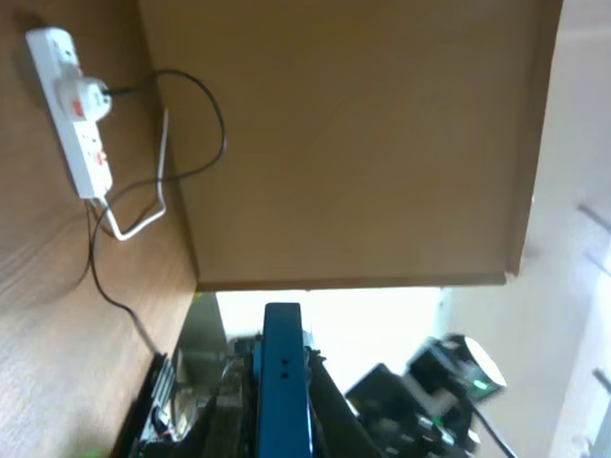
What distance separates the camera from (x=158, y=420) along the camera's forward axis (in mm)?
659

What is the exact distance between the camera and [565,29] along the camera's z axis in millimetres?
1994

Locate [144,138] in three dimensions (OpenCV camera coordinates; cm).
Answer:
(-30.7, -17.3, 76.8)

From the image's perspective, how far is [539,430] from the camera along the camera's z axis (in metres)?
3.358

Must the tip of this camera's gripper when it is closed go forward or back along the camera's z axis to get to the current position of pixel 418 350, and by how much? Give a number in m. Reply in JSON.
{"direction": "forward", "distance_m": 0.319}

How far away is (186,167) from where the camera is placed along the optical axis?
3.082 ft

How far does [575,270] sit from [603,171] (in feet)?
2.221

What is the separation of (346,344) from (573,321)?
5.094 ft

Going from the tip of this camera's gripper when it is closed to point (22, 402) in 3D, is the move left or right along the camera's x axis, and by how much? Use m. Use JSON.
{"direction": "left", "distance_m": 0.278}

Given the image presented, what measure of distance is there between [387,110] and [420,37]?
14.6cm

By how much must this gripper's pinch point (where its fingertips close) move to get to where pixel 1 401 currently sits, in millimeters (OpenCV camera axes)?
(-279, 129, 273)

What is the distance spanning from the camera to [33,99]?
0.453 metres

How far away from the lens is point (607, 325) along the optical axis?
273.9cm

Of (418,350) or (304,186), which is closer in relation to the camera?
(418,350)

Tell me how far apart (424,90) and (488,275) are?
473mm

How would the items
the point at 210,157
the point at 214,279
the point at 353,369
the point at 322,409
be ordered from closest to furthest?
the point at 322,409
the point at 210,157
the point at 214,279
the point at 353,369

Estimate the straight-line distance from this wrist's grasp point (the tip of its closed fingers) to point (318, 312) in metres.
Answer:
2.969

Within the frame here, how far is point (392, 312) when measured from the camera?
3.005 meters

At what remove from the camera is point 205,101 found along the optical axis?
0.873 meters

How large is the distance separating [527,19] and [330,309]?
2.438m

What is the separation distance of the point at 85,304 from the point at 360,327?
2.722m

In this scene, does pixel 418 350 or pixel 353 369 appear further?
pixel 353 369

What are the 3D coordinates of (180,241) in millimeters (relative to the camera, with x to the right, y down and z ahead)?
(-286, 28, 926)

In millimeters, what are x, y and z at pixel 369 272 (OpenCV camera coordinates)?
(158, 110, 1043)

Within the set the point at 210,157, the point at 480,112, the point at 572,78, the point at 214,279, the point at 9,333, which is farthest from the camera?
the point at 572,78

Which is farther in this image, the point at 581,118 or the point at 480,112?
the point at 581,118

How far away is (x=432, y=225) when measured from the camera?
3.204 feet
